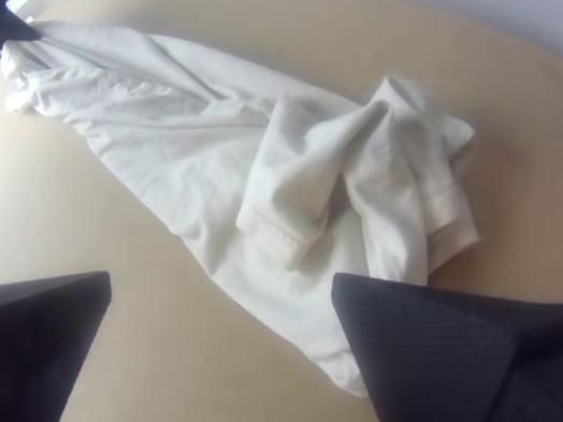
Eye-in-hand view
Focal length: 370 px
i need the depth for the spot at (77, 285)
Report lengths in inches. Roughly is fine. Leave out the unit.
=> 3
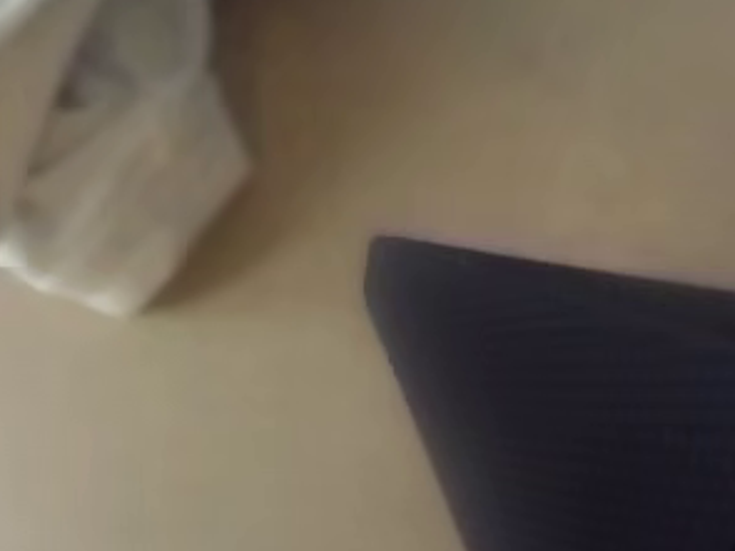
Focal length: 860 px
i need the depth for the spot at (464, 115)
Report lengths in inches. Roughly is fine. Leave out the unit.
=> 8
